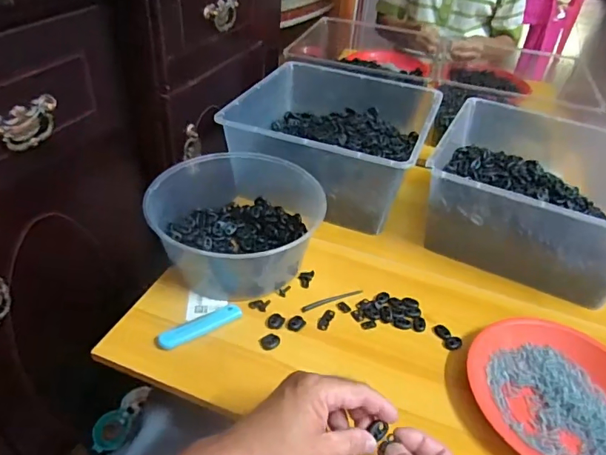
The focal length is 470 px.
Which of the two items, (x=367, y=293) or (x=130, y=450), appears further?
(x=367, y=293)

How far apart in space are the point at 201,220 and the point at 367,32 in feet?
4.959

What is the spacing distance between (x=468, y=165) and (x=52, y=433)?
0.759 meters

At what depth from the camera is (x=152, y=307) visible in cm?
58.4

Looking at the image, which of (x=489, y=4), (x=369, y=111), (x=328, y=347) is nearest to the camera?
(x=328, y=347)

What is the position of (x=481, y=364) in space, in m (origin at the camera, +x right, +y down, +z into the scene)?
(0.203, 0.155, 0.532)

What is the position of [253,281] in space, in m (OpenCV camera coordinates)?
(-0.062, 0.068, 0.592)

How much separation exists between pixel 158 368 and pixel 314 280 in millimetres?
226

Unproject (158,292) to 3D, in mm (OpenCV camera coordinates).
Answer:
(-185, 83, 599)

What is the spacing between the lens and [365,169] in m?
0.713

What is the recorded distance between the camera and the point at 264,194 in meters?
0.727

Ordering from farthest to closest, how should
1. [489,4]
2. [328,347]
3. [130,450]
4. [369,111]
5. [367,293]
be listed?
[489,4] → [369,111] → [367,293] → [328,347] → [130,450]

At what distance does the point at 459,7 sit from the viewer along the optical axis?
1.399 metres

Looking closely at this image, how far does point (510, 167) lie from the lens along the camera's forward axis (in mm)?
740

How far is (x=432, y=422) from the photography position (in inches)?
19.47

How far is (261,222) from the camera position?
695mm

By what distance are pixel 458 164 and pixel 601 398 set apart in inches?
14.83

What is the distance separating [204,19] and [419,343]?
539mm

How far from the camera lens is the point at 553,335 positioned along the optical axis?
0.560 metres

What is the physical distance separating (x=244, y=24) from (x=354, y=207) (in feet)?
1.202

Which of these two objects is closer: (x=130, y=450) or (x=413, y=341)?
(x=130, y=450)

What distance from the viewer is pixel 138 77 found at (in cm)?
63.8

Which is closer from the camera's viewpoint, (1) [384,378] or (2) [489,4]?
(1) [384,378]
